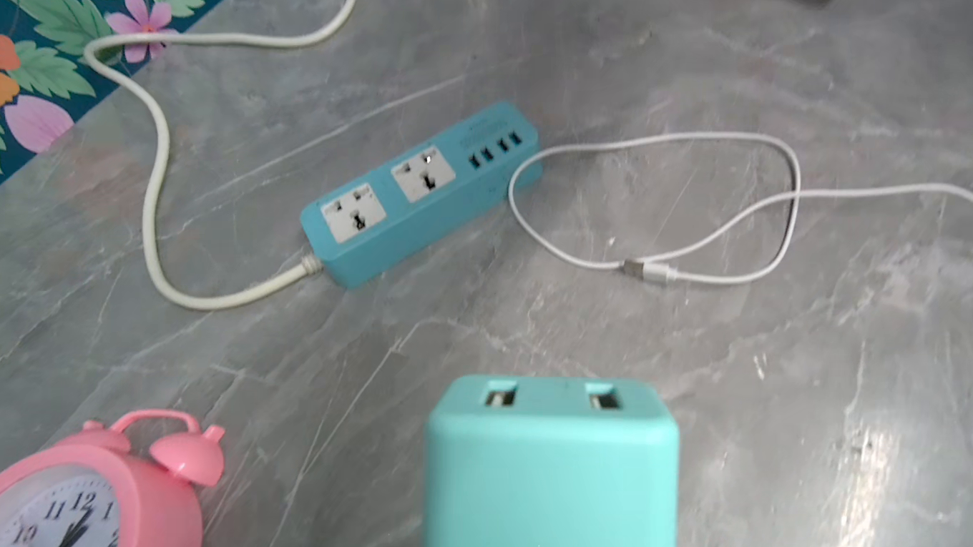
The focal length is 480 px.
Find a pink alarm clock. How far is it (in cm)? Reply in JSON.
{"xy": [84, 524], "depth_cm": 22.1}
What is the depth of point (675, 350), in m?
0.27
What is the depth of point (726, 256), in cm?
29.9
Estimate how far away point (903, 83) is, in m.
0.36
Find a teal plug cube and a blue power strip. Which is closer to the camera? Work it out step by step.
Teal plug cube: pixel (551, 455), depth ≈ 7.1 cm
Blue power strip: pixel (441, 184), depth ≈ 31.0 cm
Comparison: 7.1 < 31.0
Closer: teal plug cube
